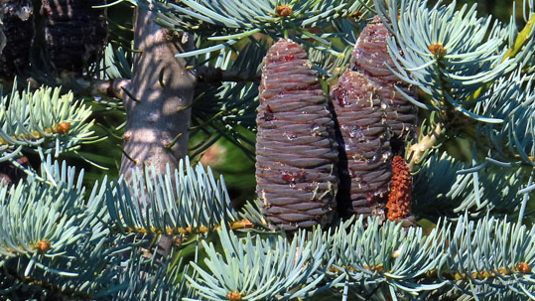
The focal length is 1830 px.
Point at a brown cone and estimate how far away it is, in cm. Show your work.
Position in the image: (294, 142)
Opposite edges: (287, 40), (301, 227)
Apparent size = sqrt((301 - 287)^2 + (227 - 40)^2) = 188 px
Physical size: about 9.8 cm
Depth = focal length * physical size / apparent size = 1830 * 9.8 / 188 = 95.4 cm
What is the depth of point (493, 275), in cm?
94.5
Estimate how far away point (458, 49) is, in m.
0.909
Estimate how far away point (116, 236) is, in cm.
98.7
